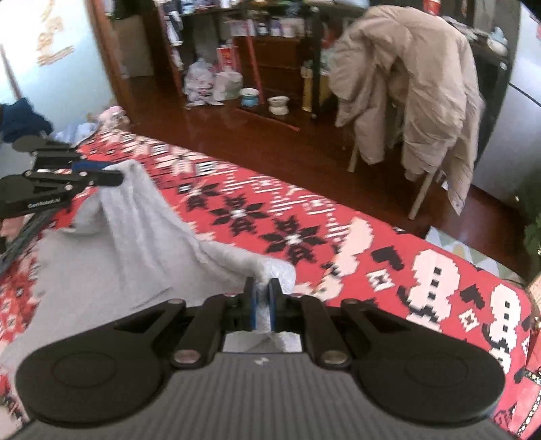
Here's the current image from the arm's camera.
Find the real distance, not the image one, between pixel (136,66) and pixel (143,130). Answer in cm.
161.4 cm.

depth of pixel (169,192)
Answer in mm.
360 mm.

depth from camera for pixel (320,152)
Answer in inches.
47.8 in.

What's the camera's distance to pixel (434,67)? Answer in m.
0.426 m.

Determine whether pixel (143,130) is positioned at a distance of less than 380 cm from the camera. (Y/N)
Y.

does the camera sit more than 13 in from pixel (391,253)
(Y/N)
N.

